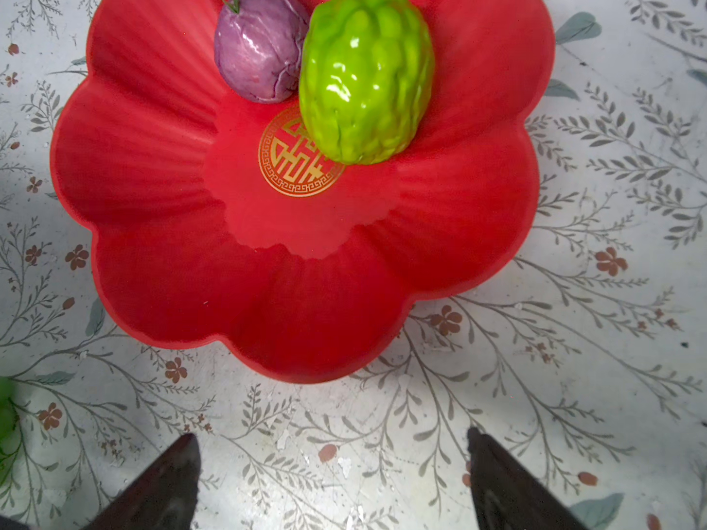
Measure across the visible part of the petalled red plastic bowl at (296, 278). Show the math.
True span: about 23.7 cm
Edges: (54, 182), (539, 182)
Apparent span = 539 - 54 = 485 px
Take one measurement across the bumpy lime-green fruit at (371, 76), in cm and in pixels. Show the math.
True span: about 6.1 cm
Edges: (301, 73), (432, 80)
Apparent span = sqrt((432 - 301)^2 + (80 - 73)^2) = 131 px
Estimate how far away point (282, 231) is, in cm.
20.2
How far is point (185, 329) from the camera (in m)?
0.156
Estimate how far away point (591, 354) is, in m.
0.168
